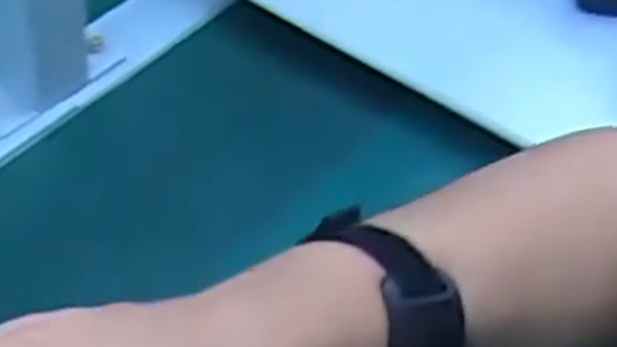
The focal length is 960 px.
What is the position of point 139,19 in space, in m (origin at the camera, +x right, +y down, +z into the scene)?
(-0.100, -0.092, 0.559)

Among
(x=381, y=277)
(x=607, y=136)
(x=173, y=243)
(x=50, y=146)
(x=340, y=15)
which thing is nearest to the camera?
(x=381, y=277)

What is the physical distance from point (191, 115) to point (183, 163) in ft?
0.096

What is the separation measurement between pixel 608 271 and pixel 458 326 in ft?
0.246

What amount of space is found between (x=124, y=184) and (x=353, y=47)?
0.231 meters

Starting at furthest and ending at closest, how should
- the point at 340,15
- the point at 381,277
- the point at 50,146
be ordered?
the point at 340,15, the point at 50,146, the point at 381,277

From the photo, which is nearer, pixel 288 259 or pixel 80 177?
pixel 288 259

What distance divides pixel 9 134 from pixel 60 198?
45 mm

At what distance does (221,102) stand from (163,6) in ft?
0.271

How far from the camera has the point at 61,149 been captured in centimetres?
49.6

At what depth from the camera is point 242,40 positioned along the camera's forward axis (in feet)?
1.763

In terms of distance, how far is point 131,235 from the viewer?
0.542m

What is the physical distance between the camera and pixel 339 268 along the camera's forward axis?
1.041ft

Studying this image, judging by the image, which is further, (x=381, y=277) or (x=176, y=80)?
(x=176, y=80)

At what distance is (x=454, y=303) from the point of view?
32.7cm

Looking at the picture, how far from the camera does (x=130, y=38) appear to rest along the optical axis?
0.555m

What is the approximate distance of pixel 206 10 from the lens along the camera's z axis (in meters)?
0.570

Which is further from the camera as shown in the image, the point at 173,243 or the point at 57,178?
the point at 173,243

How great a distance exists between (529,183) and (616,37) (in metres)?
0.309

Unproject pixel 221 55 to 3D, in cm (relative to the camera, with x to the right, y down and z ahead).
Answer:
(-4.8, -6.6, 53.2)

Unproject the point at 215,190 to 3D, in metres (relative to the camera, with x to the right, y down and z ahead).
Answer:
(-0.053, 0.010, 0.547)

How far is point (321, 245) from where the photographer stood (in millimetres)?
326

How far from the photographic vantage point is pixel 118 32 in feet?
1.818
